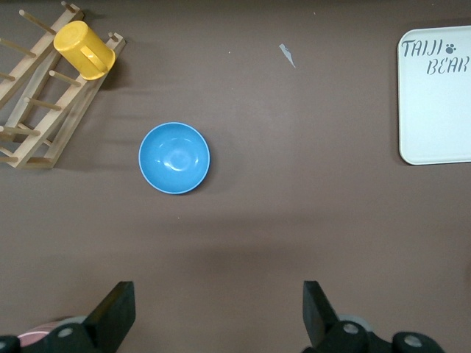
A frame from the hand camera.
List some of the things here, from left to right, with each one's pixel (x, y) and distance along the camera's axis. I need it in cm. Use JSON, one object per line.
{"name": "wooden mug rack", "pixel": [40, 145], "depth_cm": 58.0}
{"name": "yellow mug", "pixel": [76, 41], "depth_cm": 45.6}
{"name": "blue bowl", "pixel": [174, 158], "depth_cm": 57.1}
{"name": "white tray", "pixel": [434, 65], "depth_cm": 55.8}

